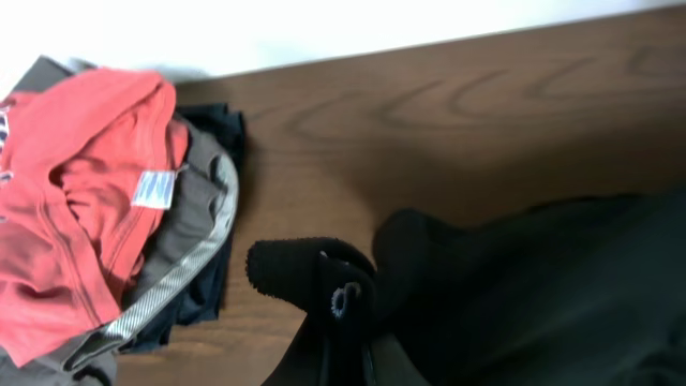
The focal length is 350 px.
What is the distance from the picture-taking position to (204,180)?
12.49 inches

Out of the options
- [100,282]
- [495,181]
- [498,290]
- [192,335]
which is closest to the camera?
[100,282]

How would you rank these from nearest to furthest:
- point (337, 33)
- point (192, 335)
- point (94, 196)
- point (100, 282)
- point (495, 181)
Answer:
point (100, 282), point (94, 196), point (192, 335), point (495, 181), point (337, 33)

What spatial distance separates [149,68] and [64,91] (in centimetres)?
17.2

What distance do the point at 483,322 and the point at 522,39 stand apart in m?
0.384

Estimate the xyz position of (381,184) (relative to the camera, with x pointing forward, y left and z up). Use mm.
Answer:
(405, -41, 10)

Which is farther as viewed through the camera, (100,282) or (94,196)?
(94,196)

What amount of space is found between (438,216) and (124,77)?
33.4cm

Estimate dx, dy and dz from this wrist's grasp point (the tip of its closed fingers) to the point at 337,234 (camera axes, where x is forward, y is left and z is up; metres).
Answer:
(0.291, 0.009, -0.012)

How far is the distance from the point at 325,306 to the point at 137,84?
1.007 ft

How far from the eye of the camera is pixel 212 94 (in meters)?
0.469

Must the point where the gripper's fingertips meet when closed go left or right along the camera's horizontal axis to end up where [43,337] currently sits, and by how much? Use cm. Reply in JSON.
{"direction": "left", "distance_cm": 19.7}

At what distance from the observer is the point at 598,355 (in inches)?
11.84

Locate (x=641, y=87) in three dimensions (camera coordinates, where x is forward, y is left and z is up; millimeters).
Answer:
(433, -372, 133)

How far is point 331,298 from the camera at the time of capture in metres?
0.084

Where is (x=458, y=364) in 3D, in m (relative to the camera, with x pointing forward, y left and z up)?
(0.300, -0.097, -0.148)

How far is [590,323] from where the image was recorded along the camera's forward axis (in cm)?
30.6

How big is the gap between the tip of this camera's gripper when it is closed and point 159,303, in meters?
0.246

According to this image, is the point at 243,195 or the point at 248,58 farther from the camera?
the point at 248,58

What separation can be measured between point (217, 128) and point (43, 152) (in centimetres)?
16.7

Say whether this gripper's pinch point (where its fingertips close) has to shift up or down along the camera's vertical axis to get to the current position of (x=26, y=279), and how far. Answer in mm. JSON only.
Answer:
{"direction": "down", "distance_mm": 24}

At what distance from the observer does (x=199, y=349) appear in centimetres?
35.0

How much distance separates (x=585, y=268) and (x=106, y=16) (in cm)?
55.2

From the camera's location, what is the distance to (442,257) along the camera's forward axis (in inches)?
13.24

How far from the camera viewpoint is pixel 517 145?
413 millimetres

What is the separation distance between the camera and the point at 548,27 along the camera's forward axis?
1.565ft
